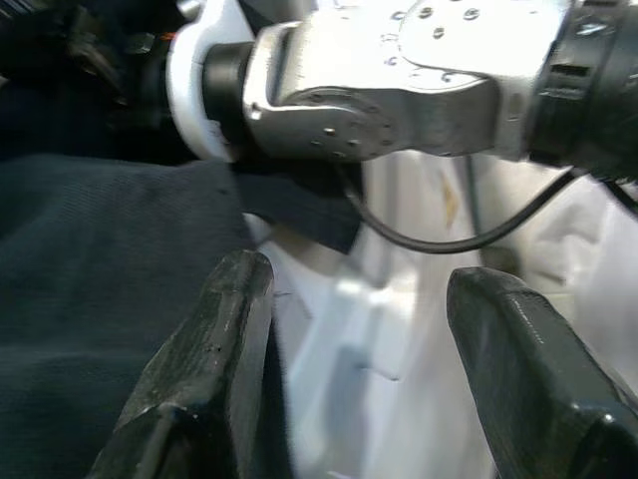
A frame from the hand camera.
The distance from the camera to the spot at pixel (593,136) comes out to 13cm.
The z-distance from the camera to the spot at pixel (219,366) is 6cm.
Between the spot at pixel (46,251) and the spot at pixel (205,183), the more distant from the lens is the spot at pixel (205,183).
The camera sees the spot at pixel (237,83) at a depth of 15cm.
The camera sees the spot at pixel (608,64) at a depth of 12cm.
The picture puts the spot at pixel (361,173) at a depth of 19cm.
